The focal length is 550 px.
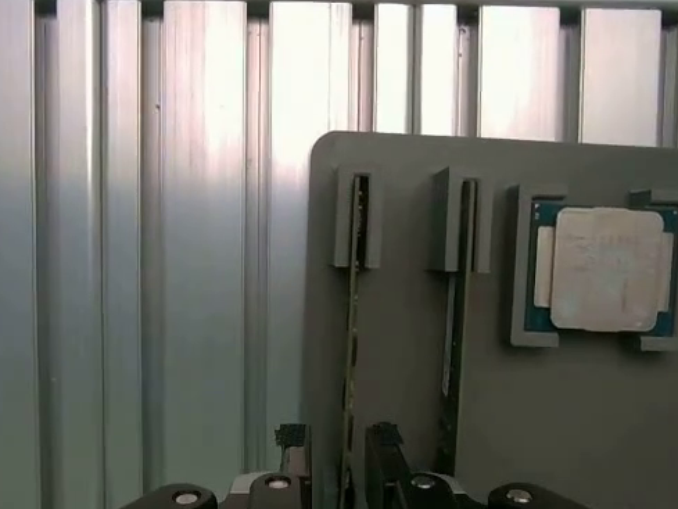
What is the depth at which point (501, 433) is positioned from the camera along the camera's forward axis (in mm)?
206

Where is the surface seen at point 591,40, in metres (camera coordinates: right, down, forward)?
(0.097, -0.082, 0.217)

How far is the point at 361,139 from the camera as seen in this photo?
8.07 inches

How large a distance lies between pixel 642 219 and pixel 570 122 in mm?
47

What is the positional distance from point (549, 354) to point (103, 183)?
0.181 metres

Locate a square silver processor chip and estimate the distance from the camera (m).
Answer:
(603,271), 0.196 m

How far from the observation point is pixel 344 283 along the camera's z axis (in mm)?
204

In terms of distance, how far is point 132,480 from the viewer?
204 millimetres

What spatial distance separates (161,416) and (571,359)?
0.518 feet

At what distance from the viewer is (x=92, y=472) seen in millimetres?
204

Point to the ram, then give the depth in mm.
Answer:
[352, 337], 197 mm

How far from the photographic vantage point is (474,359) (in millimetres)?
206

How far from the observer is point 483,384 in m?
0.206

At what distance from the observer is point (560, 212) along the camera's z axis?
0.195 m

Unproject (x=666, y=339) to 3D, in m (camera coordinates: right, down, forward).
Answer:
(0.117, 0.030, 0.199)

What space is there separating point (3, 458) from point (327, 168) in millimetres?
168

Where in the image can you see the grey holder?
(591, 450)
